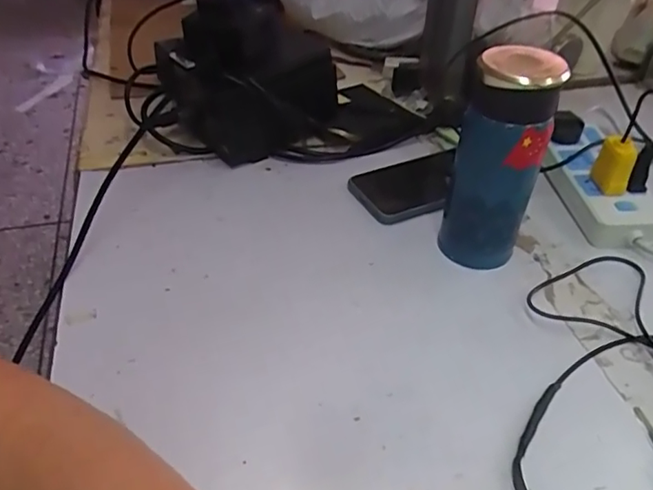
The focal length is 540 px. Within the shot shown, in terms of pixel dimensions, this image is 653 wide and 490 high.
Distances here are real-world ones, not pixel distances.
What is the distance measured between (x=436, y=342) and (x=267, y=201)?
8.32 inches

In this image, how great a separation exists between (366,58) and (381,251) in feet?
1.219

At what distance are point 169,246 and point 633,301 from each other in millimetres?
376

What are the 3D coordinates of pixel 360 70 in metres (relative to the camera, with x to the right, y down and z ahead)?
(0.046, -0.233, 0.726)

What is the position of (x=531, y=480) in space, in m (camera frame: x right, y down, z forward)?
(0.120, 0.138, 0.318)

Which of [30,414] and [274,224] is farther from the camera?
[274,224]

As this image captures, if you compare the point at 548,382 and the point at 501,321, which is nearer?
the point at 548,382

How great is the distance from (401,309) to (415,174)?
0.198m

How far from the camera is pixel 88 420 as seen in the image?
27.2 cm

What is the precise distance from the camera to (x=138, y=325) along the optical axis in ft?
1.297

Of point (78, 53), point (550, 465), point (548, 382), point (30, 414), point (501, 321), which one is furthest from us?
point (78, 53)

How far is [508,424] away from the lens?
1.132ft

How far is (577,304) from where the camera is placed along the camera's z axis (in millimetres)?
431

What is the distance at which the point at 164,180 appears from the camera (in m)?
0.540

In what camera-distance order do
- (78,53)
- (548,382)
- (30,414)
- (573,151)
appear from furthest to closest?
(78,53), (573,151), (548,382), (30,414)

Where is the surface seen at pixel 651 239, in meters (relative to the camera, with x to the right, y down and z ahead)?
(0.281, -0.004, 0.471)

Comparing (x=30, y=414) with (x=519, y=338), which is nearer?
(x=30, y=414)

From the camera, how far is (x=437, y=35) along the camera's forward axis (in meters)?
0.641

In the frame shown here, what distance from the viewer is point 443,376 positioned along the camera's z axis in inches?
14.71

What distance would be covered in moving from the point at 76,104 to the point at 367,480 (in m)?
2.472

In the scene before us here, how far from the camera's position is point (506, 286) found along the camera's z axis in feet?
1.453

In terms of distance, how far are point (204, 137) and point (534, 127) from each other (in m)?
0.340

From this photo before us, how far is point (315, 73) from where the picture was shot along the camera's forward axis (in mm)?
571
